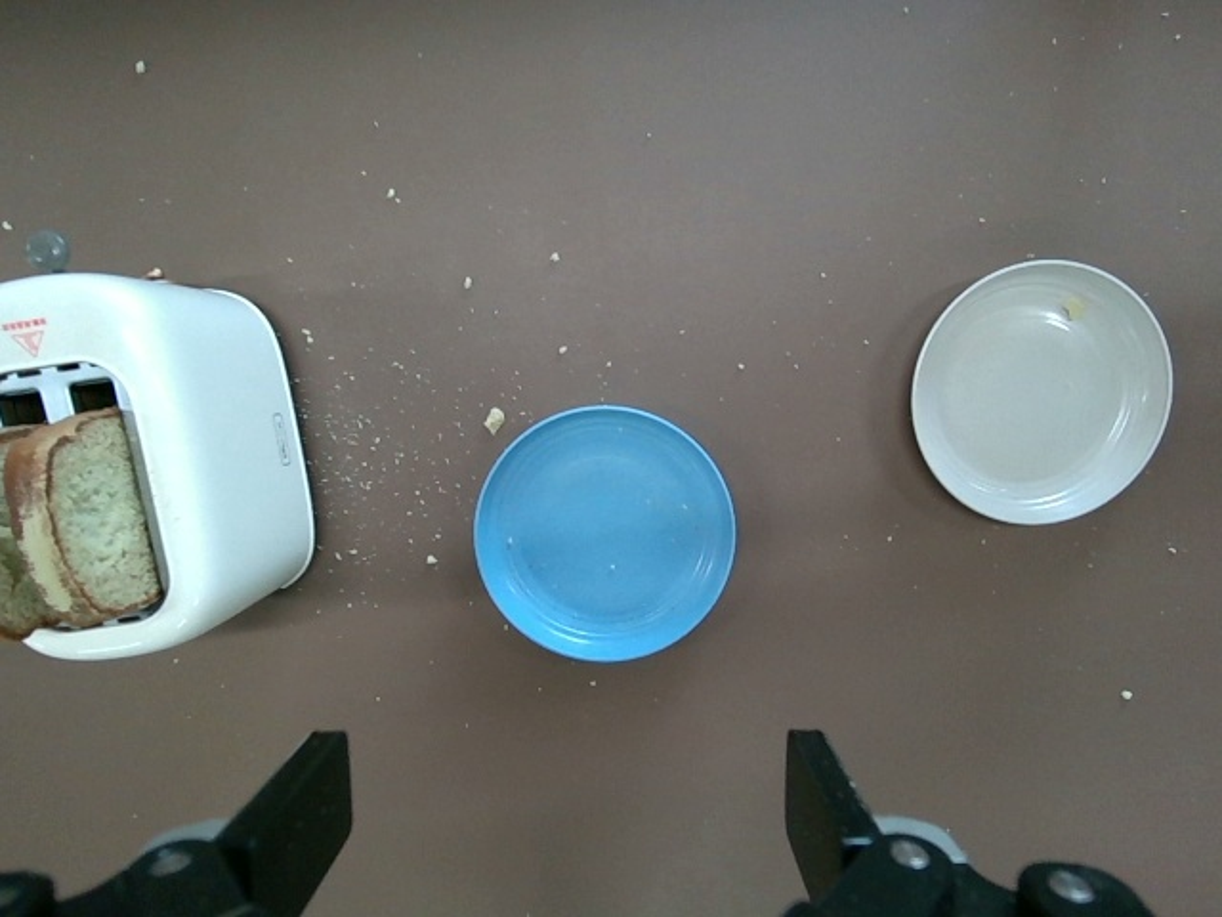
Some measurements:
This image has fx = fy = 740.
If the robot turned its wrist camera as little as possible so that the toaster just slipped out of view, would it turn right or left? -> Right.
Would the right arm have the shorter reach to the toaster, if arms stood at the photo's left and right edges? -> No.
